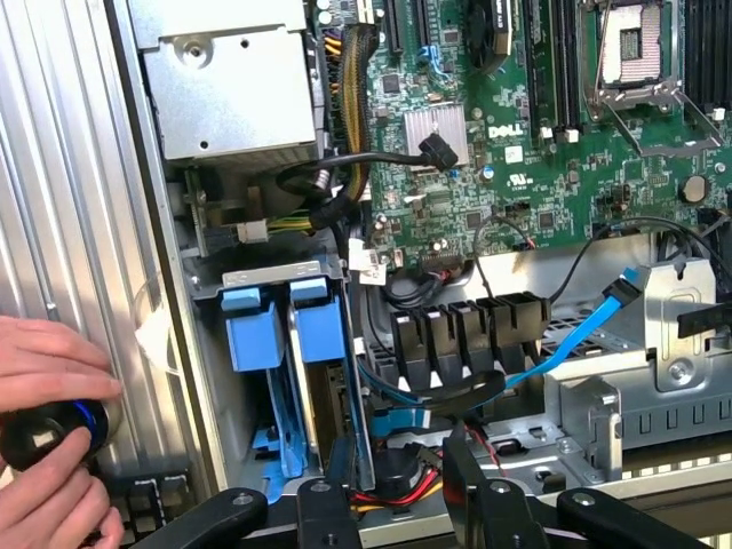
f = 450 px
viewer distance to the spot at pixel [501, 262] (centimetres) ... 37.2
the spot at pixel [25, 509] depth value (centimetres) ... 27.1
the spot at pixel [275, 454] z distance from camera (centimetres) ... 26.6
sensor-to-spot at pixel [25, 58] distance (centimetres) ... 32.5
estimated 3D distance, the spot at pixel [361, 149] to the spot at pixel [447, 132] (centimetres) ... 9.6
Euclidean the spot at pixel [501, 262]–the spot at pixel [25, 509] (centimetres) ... 36.9
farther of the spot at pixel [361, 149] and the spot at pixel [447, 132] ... spot at pixel [447, 132]
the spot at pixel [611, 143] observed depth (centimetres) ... 34.9
